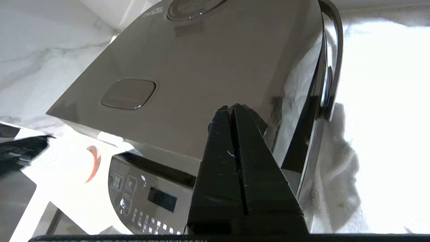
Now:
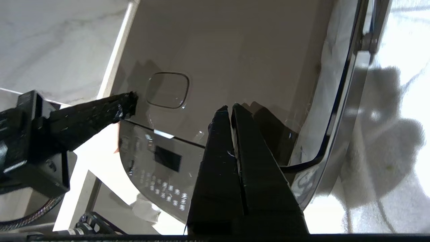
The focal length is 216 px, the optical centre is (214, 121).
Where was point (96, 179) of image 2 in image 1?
[57, 211]
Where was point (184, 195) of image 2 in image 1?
[177, 233]
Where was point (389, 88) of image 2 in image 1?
[338, 140]
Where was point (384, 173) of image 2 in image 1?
[338, 210]
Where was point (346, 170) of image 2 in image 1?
[309, 207]
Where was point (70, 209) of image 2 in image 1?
out of view
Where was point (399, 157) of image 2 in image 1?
[348, 197]
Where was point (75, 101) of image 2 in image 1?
[45, 127]
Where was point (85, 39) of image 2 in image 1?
[64, 66]
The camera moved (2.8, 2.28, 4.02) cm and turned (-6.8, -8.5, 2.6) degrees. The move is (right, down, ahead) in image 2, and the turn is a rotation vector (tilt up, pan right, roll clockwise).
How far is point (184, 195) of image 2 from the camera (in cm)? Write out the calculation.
Same point in image 1: (177, 233)
Lens distortion: small
With the camera's turn undone = (177, 233) rotated by (6.8, 8.5, -2.6) degrees = (215, 202)
Shift in x = 215 - 184 = 31 px
Pixels from centre = 215 - 214 = 1 px
Depth = (focal length * move right - pixels from centre * move ahead) / shift = (216 * 2.8 - 1 * 4.02) / 31 = (604.8 - 4.02) / 31 = 600.78 / 31 = 19.4 cm
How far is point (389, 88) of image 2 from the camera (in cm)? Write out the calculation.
Same point in image 1: (338, 140)
Lens distortion: small
With the camera's turn undone = (338, 140) rotated by (6.8, 8.5, -2.6) degrees = (385, 108)
Shift in y = 108 - 88 = 20 px
Pixels from centre = 108 - 121 = -13 px
Depth = (focal length * move down - pixels from centre * move ahead) / shift = (216 * 2.28 - (-13) * 4.02) / 20 = (492.48 - (-52.26)) / 20 = 544.74 / 20 = 27.2 cm
